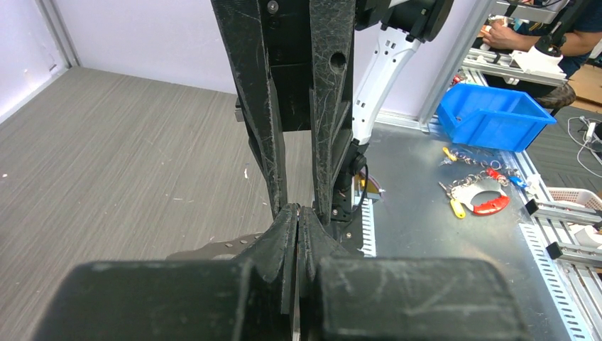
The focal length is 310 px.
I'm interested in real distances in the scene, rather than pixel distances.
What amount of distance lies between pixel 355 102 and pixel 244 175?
0.283 metres

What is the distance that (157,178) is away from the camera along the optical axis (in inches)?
24.82

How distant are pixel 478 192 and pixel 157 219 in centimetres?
70.7

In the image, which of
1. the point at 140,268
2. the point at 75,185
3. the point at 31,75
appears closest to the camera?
the point at 140,268

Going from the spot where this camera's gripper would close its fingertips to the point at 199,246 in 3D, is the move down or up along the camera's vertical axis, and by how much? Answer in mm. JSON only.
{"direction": "down", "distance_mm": 114}

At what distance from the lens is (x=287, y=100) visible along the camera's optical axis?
7.37 inches

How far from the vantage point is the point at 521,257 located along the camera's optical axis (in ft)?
2.026

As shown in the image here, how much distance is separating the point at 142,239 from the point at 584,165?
2950 mm

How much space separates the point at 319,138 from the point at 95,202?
583 mm

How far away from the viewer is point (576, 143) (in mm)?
2454

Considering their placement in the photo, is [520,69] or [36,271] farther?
[520,69]

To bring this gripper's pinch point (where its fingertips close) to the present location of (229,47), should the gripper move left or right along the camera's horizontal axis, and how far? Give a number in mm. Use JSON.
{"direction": "left", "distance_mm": 31}

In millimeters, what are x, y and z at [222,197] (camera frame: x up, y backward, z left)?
(-50, -622, 158)

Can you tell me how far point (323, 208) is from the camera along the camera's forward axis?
15.1 centimetres

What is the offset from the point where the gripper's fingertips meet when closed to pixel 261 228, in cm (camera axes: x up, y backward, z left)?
(-8.9, -43.6, 7.2)

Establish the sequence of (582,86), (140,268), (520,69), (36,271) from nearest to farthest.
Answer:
(140,268) → (36,271) → (520,69) → (582,86)

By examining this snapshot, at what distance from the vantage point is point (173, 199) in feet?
1.975

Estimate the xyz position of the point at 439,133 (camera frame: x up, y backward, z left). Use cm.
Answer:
(11.2, -86.9, -39.5)

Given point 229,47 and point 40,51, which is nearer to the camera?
point 229,47

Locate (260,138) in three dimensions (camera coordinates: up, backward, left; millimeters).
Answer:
(17, -153, 20)

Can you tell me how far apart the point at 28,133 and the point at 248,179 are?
1.612 ft

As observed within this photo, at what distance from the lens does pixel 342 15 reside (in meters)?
0.140

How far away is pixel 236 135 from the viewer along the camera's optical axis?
75.1cm

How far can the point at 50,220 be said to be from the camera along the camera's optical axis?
536 millimetres

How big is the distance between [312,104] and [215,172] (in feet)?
1.773

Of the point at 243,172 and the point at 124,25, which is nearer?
the point at 243,172

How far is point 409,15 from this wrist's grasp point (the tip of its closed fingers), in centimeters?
43.1
